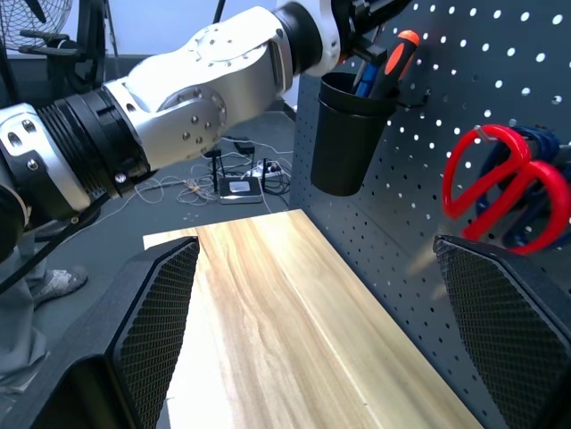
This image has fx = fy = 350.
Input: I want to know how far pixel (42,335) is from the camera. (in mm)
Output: Maybe 982 millimetres.
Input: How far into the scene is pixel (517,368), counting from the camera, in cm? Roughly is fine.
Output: It's 7 centimetres away.
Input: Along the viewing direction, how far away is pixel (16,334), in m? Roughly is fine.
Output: 0.90 metres from the camera.
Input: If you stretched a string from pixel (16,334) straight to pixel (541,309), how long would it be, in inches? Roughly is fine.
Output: Just about 45 inches.
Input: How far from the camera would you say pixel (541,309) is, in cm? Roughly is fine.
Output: Its depth is about 6 centimetres.
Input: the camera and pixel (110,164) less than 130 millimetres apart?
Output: No
